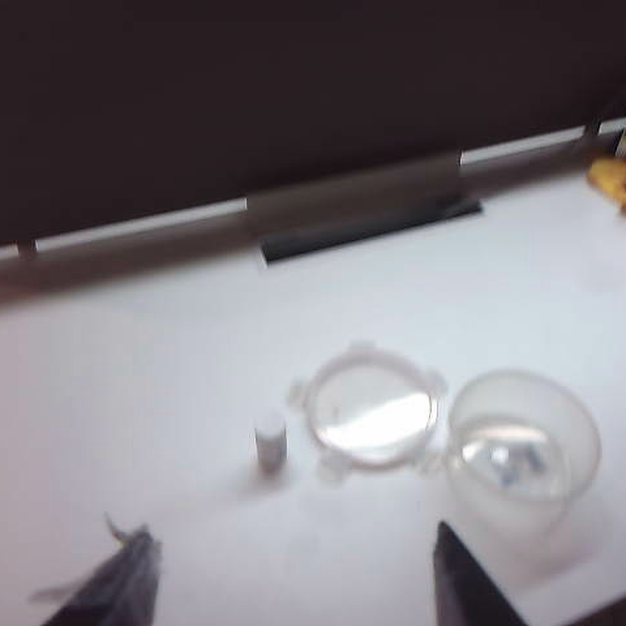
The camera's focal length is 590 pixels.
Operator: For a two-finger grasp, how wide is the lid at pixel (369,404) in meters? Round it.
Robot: 0.16 m
